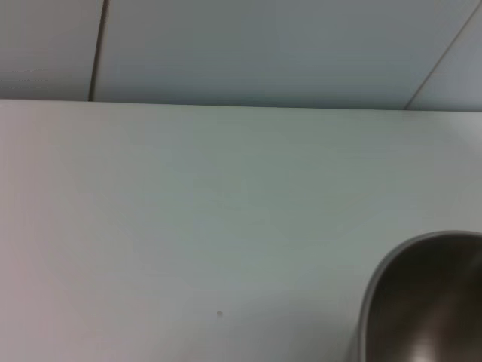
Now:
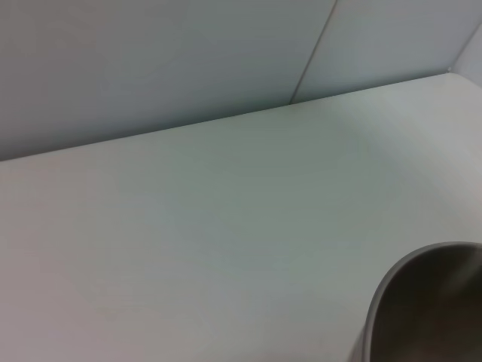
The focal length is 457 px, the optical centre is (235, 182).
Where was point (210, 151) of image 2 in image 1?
[334, 132]
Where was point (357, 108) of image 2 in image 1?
[470, 125]
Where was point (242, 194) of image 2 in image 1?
[361, 172]
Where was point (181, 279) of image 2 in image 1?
[307, 222]
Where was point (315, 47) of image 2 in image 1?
[442, 58]
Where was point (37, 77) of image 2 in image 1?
[214, 39]
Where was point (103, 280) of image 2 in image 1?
[246, 207]
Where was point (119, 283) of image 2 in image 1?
[258, 212]
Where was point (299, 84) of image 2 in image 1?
[418, 92]
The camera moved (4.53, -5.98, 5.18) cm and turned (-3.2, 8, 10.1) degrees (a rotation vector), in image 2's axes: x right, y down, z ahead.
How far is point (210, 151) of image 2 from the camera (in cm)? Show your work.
Same point in image 1: (334, 132)
Lens distortion: small
With the camera's turn undone = (334, 132) rotated by (3.2, -8, -10.1) degrees = (257, 96)
Disparity in y = 96 - 151 = -55 px
Pixels from centre = 96 - 182 = -86 px
Depth = (focal length * move down - pixels from centre * move ahead) / disparity = (457 * (-5.98) - (-86) * 5.18) / (-55) = (-2732.86 - (-445.48)) / (-55) = -2287.38 / (-55) = 41.6 cm
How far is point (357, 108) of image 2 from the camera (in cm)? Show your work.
Same point in image 1: (470, 125)
Lens distortion: small
With the camera's turn undone = (470, 125) rotated by (3.2, -8, -10.1) degrees = (382, 70)
Disparity in y = 70 - 108 = -38 px
Pixels from centre = 70 - 182 = -112 px
Depth = (focal length * move down - pixels from centre * move ahead) / disparity = (457 * (-5.98) - (-112) * 5.18) / (-38) = (-2732.86 - (-580.16)) / (-38) = -2152.7 / (-38) = 56.6 cm
